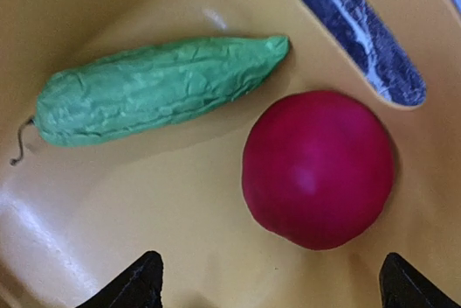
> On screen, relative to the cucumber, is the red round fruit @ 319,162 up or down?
Down
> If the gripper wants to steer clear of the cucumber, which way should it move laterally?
Right
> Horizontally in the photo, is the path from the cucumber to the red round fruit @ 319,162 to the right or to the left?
Right
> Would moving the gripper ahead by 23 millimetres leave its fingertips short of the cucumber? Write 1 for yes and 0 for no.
1
